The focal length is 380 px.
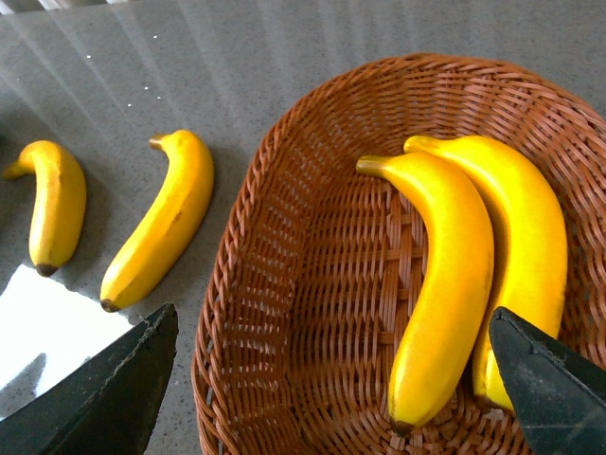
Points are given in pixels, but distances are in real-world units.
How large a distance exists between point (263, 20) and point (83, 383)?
1.709 ft

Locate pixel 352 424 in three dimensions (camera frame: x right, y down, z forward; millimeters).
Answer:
(29, 111, 216)

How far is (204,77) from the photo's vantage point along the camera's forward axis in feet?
1.483

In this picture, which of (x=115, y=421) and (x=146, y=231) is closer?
(x=115, y=421)

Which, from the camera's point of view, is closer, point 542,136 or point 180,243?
point 542,136

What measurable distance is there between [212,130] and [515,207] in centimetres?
29.8

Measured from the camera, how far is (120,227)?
1.163ft

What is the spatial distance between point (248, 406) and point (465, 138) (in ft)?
0.735

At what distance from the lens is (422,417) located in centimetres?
19.0

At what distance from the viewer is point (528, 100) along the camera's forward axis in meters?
0.260

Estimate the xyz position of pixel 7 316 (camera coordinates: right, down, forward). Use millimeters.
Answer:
(-261, 74, 329)

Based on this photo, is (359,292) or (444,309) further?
(359,292)

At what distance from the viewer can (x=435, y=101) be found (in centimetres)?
30.1

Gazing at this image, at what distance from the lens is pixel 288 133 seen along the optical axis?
285 mm

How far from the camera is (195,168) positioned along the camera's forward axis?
32.4cm

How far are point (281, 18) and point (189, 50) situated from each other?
4.98 inches

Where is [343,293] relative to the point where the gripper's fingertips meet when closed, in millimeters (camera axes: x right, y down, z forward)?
(19, 19, 157)

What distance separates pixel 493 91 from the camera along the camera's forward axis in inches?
10.81

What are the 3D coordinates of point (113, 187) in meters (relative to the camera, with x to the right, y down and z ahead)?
(-0.195, -0.046, 0.385)

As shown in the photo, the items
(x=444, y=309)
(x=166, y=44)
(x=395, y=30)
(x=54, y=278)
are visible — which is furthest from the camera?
(x=166, y=44)

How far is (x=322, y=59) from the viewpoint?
1.393ft

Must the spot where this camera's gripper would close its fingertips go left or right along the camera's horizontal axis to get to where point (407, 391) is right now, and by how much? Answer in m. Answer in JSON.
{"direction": "right", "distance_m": 0.045}

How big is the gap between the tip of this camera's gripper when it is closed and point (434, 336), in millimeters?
118

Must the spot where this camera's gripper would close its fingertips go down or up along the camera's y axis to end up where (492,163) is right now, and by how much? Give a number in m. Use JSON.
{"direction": "up", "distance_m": 0.067}

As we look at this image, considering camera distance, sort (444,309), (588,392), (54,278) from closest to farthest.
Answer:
1. (588,392)
2. (444,309)
3. (54,278)

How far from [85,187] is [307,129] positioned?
24.5 centimetres

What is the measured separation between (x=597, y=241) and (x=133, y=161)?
0.403 metres
